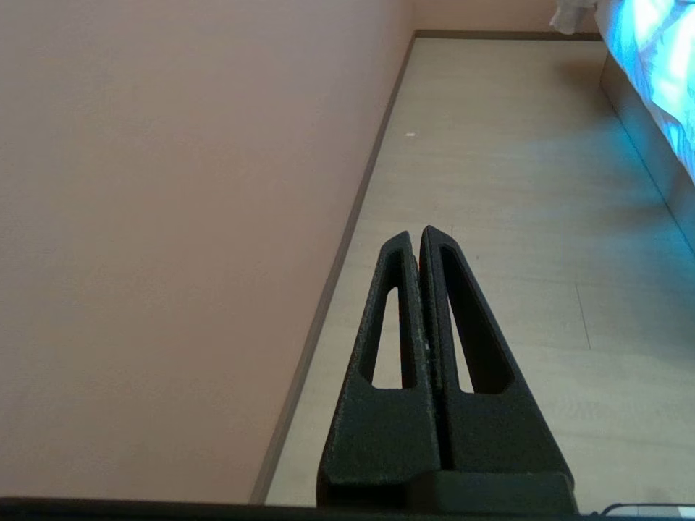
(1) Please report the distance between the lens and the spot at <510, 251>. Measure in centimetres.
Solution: 117.0
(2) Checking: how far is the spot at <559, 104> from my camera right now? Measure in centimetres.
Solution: 178.9
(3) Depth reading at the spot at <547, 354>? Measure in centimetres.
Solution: 93.2
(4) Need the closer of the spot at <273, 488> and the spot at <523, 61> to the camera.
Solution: spot at <273, 488>
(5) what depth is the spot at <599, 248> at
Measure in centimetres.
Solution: 115.7
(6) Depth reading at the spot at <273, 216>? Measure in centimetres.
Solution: 73.5
